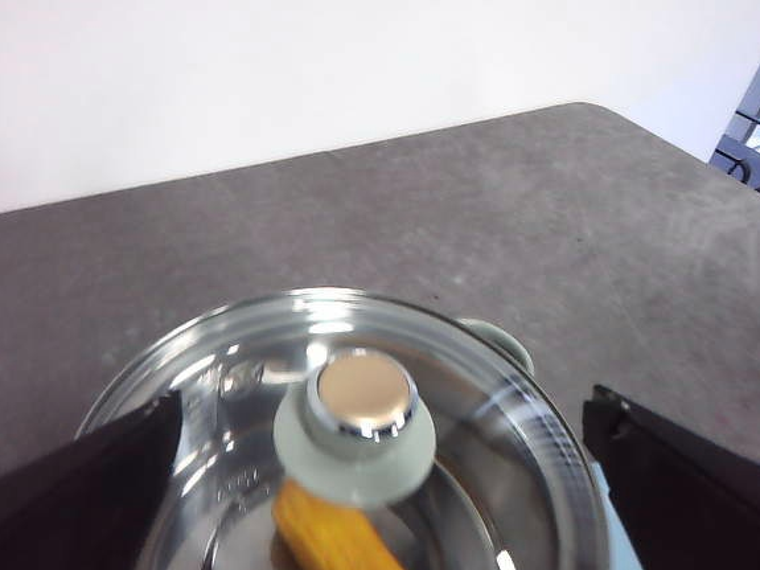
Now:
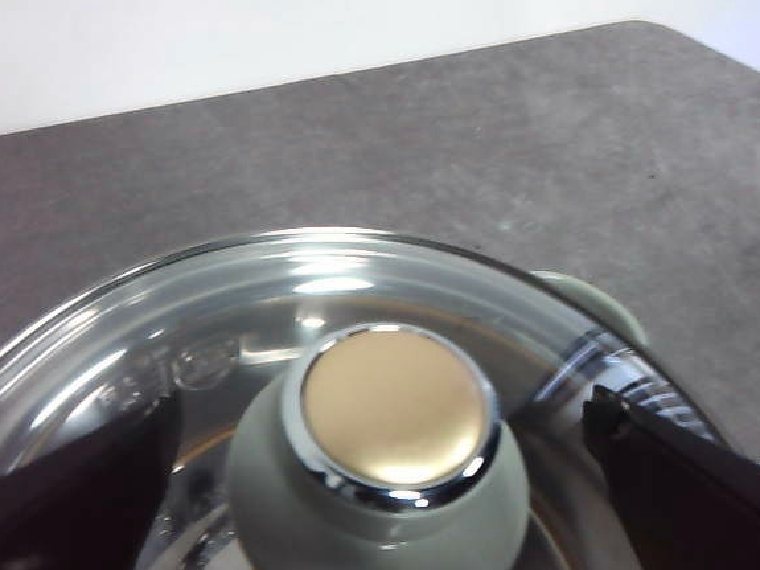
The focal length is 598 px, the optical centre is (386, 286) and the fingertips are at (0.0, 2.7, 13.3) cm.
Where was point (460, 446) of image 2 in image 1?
[394, 412]
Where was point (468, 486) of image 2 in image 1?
[398, 432]
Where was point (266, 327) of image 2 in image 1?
[283, 354]
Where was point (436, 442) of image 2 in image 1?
[383, 410]
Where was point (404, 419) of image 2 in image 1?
[368, 398]
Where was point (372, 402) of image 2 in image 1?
[353, 390]
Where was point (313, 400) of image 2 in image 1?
[323, 388]
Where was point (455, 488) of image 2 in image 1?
[391, 431]
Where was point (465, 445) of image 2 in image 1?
[397, 411]
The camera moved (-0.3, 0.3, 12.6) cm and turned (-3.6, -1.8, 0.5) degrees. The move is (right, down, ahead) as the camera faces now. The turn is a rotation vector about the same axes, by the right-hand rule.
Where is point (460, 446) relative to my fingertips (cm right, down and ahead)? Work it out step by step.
Same point in image 1: (394, 412)
Lens distortion: small
With the camera's turn undone = (394, 412) rotated by (3.6, 1.8, -0.5) degrees = (414, 373)
Disparity in y = 373 − 446 = -73 px
Pixels from centre = 373 − 286 = 87 px
Depth = (focal length × move down − pixels from centre × move ahead) ÷ disparity = (598 × 0.3 − 87 × 12.6) ÷ (-73) = (179.4 − 1096.2) ÷ (-73) = -916.8 ÷ (-73) = 12.6 cm
Right of the camera = (x − centre x) × depth ÷ focal length = (460 − 386) × 12.6 ÷ 598 = 1.6 cm
Down from the camera = (y − centre y) × depth ÷ focal length = (446 − 286) × 12.6 ÷ 598 = 3.4 cm
From the fingertips = (right, down, depth) − fingertips = (1.6, 3.4, 12.6) − (0.0, 2.7, 13.3) = (1.6, 0.7, -0.7) cm
Is that point where the fingertips would close? yes
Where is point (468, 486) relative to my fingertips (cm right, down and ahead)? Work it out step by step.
Same point in image 1: (398, 432)
Lens distortion: small
With the camera's turn undone = (398, 432) rotated by (3.6, 1.8, -0.5) degrees = (418, 393)
Disparity in y = 393 − 486 = -93 px
Pixels from centre = 393 − 286 = 107 px
Depth = (focal length × move down − pixels from centre × move ahead) ÷ disparity = (598 × 0.3 − 107 × 12.6) ÷ (-93) = (179.4 − 1348.2) ÷ (-93) = -1168.8 ÷ (-93) = 12.6 cm
Right of the camera = (x − centre x) × depth ÷ focal length = (468 − 386) × 12.6 ÷ 598 = 1.7 cm
Down from the camera = (y − centre y) × depth ÷ focal length = (486 − 286) × 12.6 ÷ 598 = 4.2 cm
From the fingertips = (right, down, depth) − fingertips = (1.7, 4.2, 12.6) − (0.0, 2.7, 13.3) = (1.7, 1.5, -0.7) cm
Is that point where the fingertips would close? maybe
